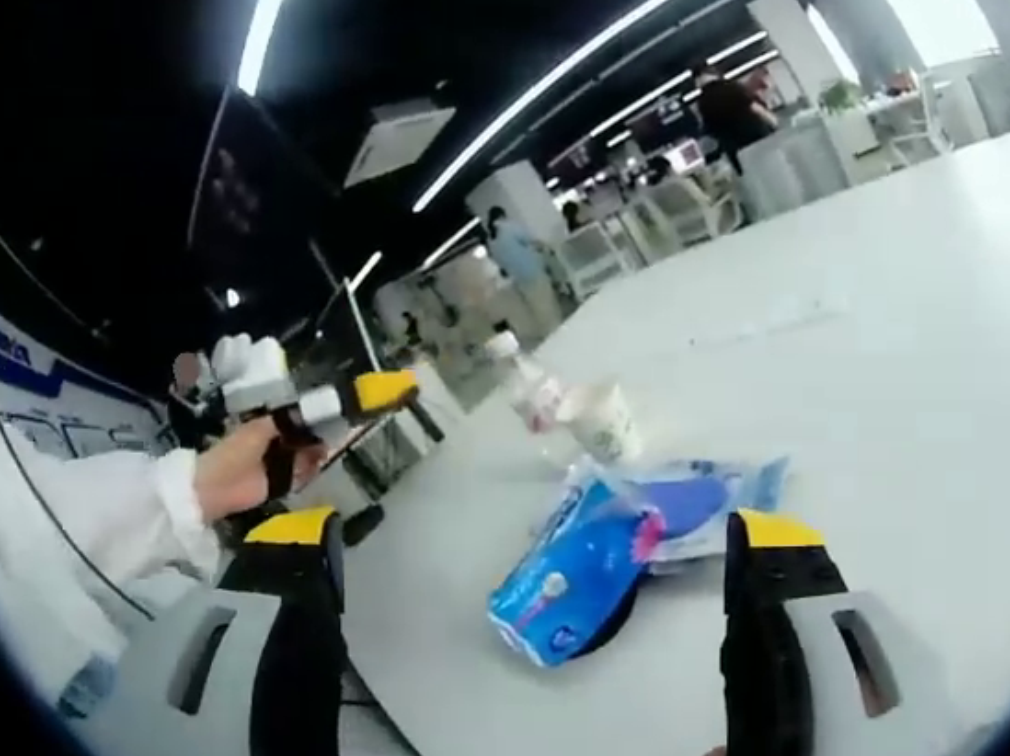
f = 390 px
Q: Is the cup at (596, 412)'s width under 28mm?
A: No.
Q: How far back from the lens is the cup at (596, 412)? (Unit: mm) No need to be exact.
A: 378
